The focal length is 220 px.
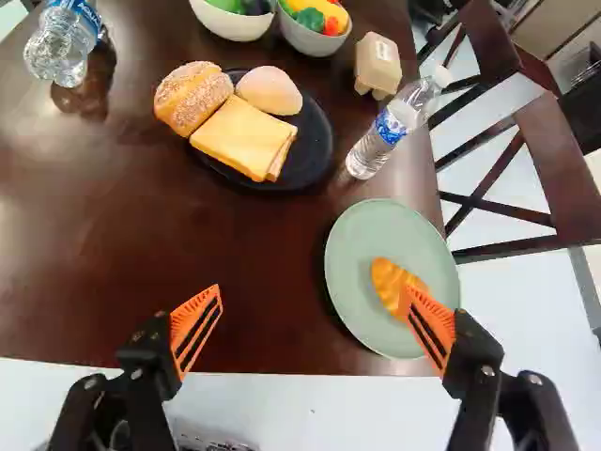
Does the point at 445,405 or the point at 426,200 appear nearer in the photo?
the point at 426,200

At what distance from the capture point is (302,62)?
47.5 cm

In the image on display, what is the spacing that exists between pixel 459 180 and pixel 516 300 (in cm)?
93.3

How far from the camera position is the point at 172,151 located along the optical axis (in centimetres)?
32.2

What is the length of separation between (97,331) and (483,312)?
179.4cm

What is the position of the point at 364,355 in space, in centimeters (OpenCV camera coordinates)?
(7.8, 16.7, 31.8)

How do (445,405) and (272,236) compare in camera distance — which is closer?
(272,236)

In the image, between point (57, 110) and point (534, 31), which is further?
point (534, 31)

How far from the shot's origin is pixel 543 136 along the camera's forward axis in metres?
0.510

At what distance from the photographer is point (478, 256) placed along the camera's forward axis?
0.579m

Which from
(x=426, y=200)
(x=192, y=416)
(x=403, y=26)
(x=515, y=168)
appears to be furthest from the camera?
(x=515, y=168)

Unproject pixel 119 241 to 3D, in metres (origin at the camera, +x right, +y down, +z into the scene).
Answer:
(-0.228, 0.004, 0.267)

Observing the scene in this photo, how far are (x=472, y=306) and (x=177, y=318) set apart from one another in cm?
170.0

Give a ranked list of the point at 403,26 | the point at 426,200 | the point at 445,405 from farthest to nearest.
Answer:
the point at 445,405
the point at 403,26
the point at 426,200

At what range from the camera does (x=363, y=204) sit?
38.7 centimetres

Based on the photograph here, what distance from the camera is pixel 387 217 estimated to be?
15.79 inches

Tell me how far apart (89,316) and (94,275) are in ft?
0.143

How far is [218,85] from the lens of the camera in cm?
31.3

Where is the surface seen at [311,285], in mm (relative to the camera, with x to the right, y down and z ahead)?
(2, 70, 326)

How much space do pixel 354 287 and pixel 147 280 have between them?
0.270 meters

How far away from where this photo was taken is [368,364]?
1.035 feet

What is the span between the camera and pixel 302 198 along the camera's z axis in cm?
37.0

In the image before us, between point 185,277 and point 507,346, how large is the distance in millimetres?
1884
